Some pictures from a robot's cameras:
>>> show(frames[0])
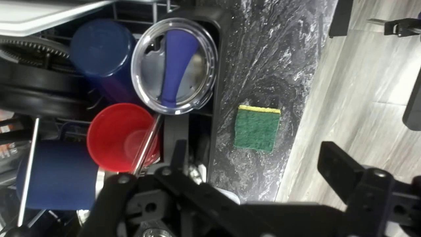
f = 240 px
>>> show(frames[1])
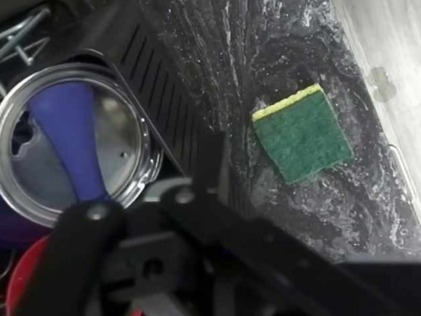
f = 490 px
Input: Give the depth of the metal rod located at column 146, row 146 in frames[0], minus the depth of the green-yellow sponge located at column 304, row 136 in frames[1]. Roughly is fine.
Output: -22 cm
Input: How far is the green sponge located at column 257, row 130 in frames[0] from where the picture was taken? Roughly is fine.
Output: 42 cm
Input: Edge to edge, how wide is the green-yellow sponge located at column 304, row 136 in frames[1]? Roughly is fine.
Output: 7 cm
